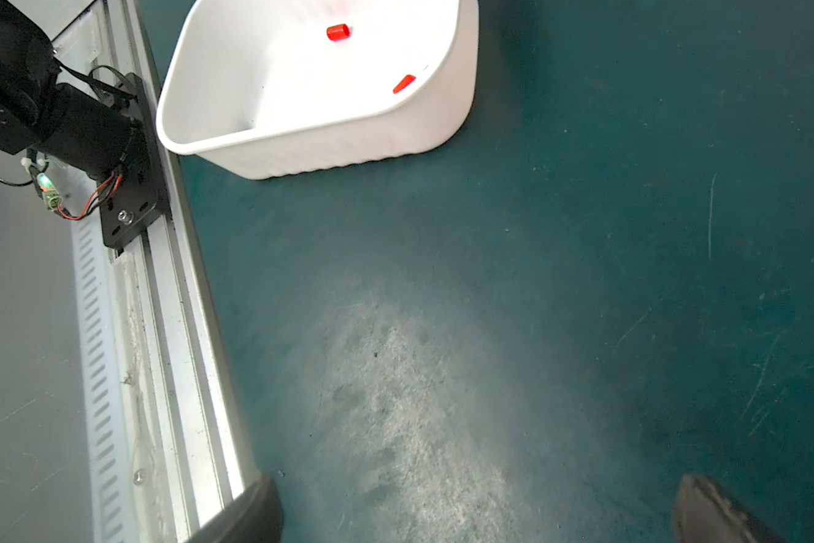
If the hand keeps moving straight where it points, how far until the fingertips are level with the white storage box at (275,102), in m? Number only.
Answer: 0.343
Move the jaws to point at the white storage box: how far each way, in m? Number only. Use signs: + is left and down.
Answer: 0.184, -0.048
